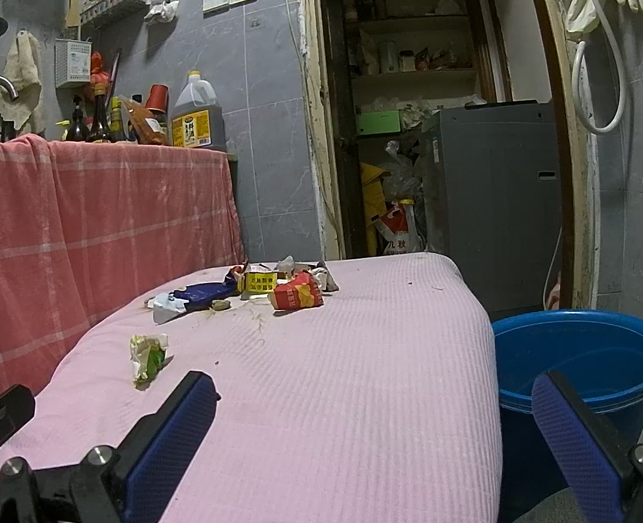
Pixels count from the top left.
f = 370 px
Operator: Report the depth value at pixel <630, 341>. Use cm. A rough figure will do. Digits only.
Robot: 35
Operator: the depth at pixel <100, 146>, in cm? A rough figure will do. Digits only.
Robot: 47
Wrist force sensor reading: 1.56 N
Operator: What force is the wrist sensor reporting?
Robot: 1.56 N
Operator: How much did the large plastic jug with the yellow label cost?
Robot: The photo can't tell us its price.
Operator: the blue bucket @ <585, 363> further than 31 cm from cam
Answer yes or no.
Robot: Yes
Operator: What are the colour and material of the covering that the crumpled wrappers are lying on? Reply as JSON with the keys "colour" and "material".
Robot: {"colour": "pink", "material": "cloth"}
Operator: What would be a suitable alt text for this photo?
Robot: Crumpled wrappers lie on a pink cloth in a cluttered, grey-tiled room, with gripper fingers in the foreground.
